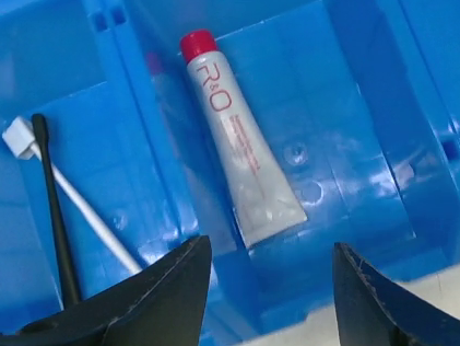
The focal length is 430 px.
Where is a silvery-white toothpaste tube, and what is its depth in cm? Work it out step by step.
Location: (268, 208)
Endpoints: (181, 41), (277, 232)
Size in pixels = √((277 − 181)² + (232 − 41)²) = 214 px
Real size ≈ 15.6 cm
Depth = focal length × real size ÷ size in pixels = 430 × 15.6 ÷ 214 = 31.3 cm
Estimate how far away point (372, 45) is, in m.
0.26
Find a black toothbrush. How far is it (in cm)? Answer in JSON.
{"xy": [63, 257], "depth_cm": 32.3}
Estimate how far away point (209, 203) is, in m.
0.26
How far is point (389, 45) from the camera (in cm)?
23.5
